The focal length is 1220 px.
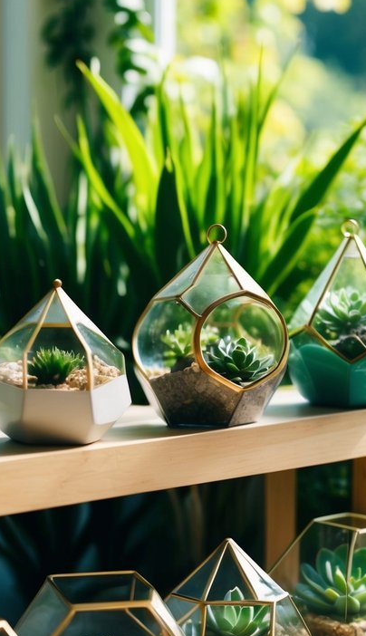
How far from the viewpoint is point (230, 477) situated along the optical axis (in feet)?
5.17

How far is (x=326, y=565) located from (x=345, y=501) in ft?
1.32

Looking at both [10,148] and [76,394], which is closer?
[76,394]

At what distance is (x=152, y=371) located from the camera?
1.59 meters

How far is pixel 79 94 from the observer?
2.61 metres

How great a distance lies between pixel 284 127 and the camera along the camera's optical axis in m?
2.71

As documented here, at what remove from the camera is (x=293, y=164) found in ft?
7.21

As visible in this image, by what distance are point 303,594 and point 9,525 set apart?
23.4 inches

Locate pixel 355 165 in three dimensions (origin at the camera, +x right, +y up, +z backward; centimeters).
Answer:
(31, 27, -220)

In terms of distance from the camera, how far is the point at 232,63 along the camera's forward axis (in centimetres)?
284

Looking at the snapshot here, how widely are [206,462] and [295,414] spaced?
0.21 m

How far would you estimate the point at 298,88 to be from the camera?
8.92 ft

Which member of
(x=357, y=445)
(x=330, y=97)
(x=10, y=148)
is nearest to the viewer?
(x=357, y=445)

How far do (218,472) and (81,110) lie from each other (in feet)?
4.13

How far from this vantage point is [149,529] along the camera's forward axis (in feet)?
7.18

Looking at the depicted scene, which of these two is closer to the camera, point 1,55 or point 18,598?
point 18,598

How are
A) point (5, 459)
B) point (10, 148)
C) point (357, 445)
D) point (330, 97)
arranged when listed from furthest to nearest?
point (330, 97)
point (10, 148)
point (357, 445)
point (5, 459)

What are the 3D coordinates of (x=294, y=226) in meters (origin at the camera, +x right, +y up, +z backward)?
(0.18, 0.15, -1.97)

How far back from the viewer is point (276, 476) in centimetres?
192

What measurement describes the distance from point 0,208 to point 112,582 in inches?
31.3

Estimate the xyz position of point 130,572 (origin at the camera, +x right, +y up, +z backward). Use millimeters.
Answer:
(-66, -317, -1519)

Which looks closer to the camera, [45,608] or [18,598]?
[45,608]

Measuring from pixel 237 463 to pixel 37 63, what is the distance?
4.27ft
